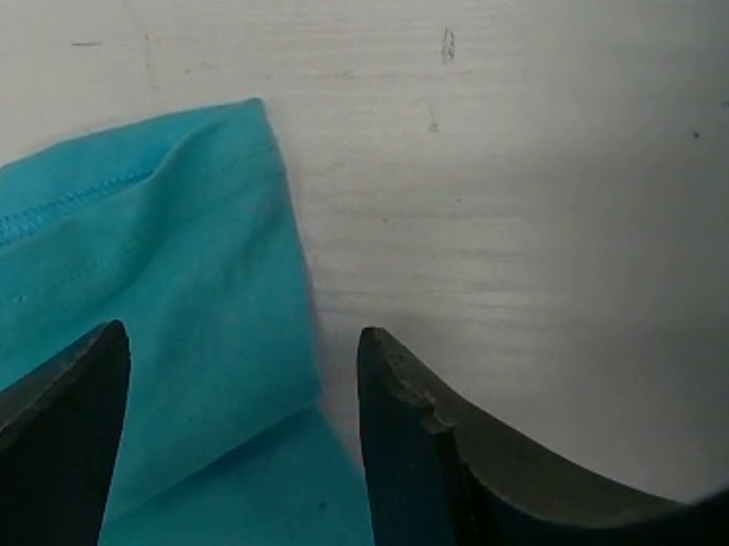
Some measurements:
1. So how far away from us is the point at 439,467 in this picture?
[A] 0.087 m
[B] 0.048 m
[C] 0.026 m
[A]
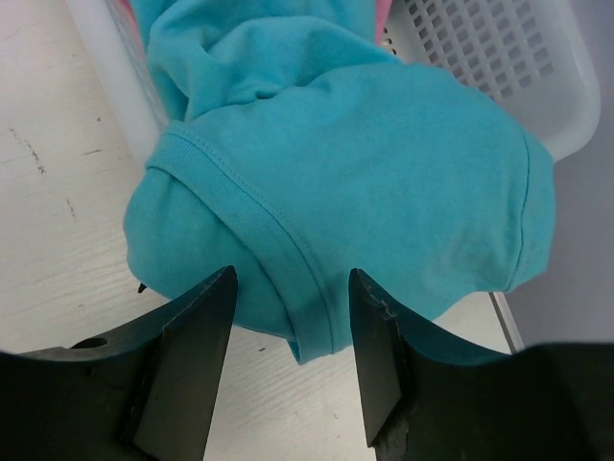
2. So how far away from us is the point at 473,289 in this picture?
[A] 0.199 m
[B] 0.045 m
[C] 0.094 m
[A]
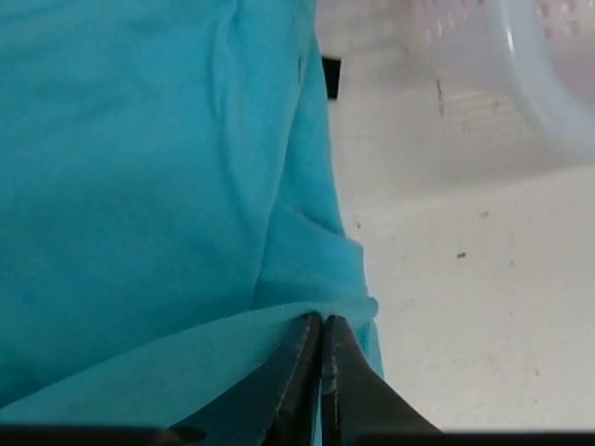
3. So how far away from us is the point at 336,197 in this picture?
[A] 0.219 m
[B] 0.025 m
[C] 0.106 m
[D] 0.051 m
[A]
